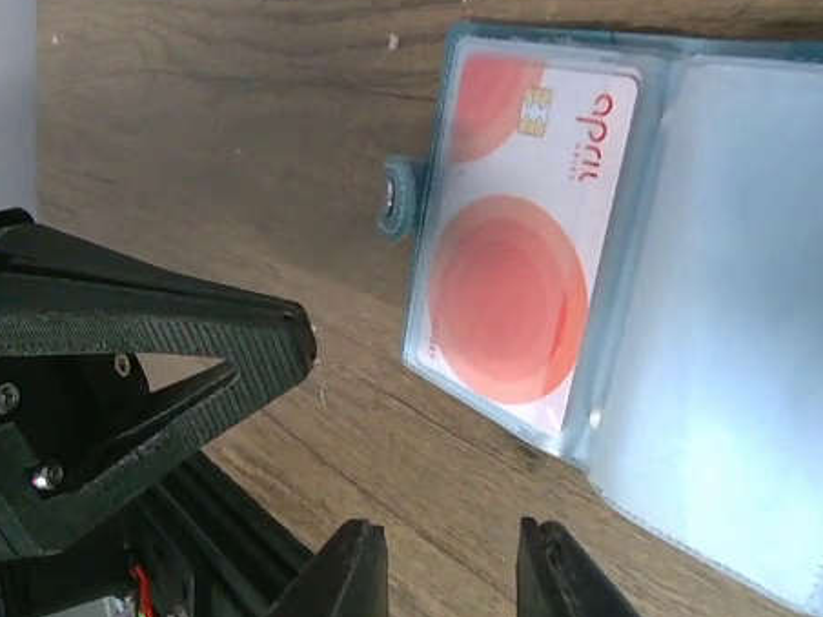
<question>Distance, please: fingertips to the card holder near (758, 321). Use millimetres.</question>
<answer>77 millimetres from the fingertips.</answer>
